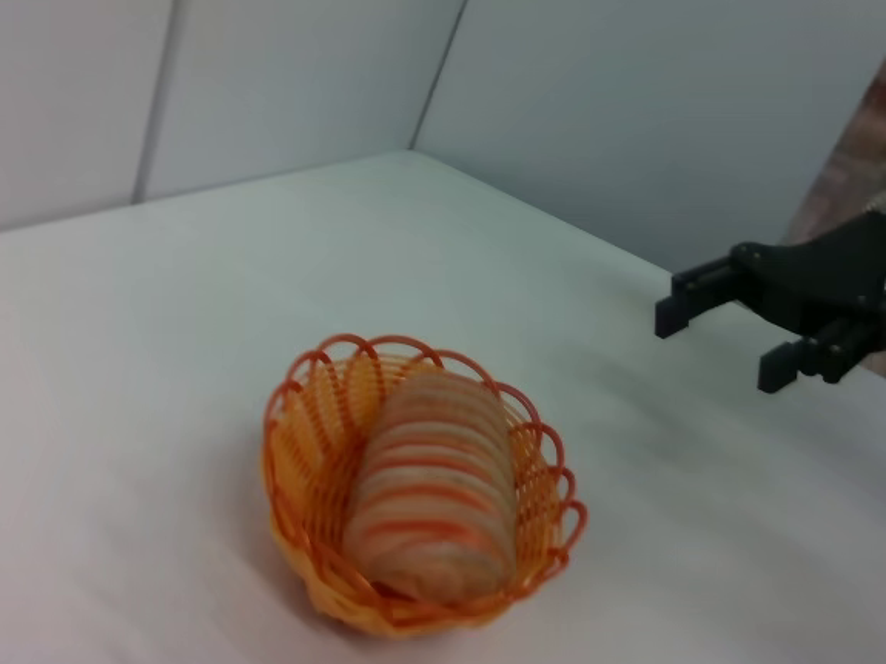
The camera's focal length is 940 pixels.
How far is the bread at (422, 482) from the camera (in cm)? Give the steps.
Real size ≈ 6.2 cm
Endpoints: (359, 470), (516, 501)
Apparent size = √((516 − 359)² + (501 − 470)²) = 160 px
Depth = focal length × real size ÷ apparent size = 940 × 6.2 ÷ 160 = 36.4 cm
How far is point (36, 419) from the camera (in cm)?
39.9
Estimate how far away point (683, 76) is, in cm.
84.4
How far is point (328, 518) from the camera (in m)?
0.387
